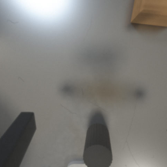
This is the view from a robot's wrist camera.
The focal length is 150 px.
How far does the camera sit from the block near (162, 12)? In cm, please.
Approximately 7.3 centimetres.

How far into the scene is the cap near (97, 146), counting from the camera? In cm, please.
About 8.5 centimetres from the camera.

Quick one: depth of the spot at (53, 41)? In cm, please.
Its depth is about 10.5 centimetres.

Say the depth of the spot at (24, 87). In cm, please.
It's roughly 11.4 centimetres from the lens.

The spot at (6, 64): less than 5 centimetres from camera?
No.

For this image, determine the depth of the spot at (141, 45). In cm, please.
Somewhere near 10.0 centimetres.

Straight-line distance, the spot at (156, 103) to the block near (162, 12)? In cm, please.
They're about 6.2 centimetres apart.

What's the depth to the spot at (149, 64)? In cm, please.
Looks like 10.2 centimetres.

